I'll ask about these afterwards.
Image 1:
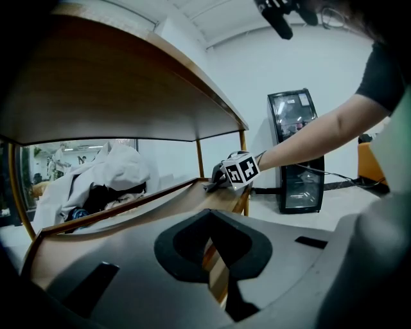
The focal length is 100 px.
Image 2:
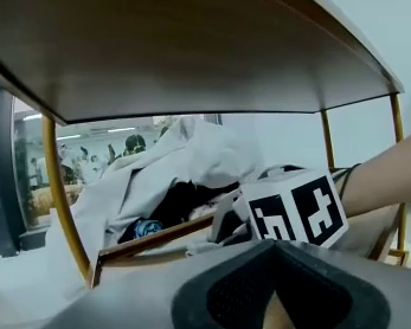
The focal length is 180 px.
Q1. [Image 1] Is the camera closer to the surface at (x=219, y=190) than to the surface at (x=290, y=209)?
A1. Yes

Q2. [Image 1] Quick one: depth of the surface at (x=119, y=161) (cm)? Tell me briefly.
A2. 31.3 centimeters, roughly.

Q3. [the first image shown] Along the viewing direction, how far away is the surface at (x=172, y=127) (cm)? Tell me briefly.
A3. Roughly 24.0 centimeters.

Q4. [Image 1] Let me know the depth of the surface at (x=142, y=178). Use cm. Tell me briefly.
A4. The depth is 39.4 centimeters.

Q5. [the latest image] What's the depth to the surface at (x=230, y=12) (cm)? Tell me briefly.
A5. Roughly 7.5 centimeters.

